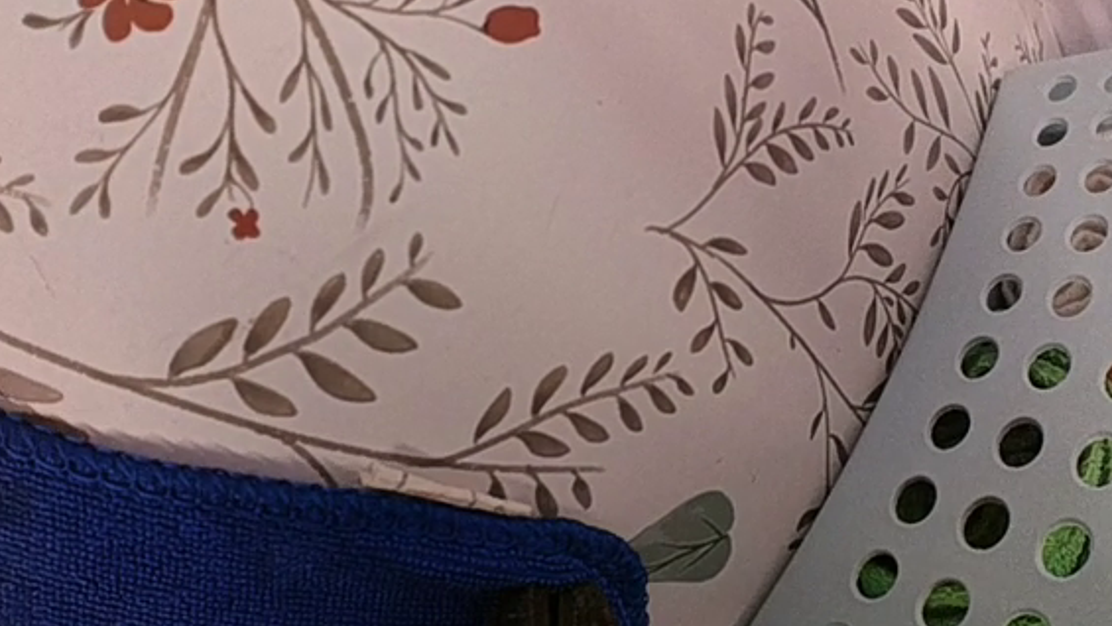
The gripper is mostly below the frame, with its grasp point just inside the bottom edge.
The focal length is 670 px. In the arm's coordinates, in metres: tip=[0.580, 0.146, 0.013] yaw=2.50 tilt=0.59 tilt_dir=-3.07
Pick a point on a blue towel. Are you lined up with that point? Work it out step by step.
Blue towel: at (103, 593)
Where the gripper would land: (541, 597)
Offset right in the image ≈ -0.063 m
Offset up in the image ≈ 0.013 m
Image right, in the arm's axes = (cos(yaw), sin(yaw)) = (cos(2.50), sin(2.50)) = (-0.801, 0.598)
Image up, in the arm's axes = (-sin(yaw), cos(yaw)) = (-0.598, -0.801)
Move = offset right × image right + offset up × image up = -0.063 × (-0.801, 0.598) + 0.013 × (-0.598, -0.801) = (0.043, -0.048) m
Target = tip + move = (0.580, 0.146) + (0.043, -0.048) = (0.623, 0.098) m
Length of the move = √(0.043² + (-0.048)²) = 0.064 m
Lined up (within 0.02 m)? 0.064 ≥ 0.02, so no
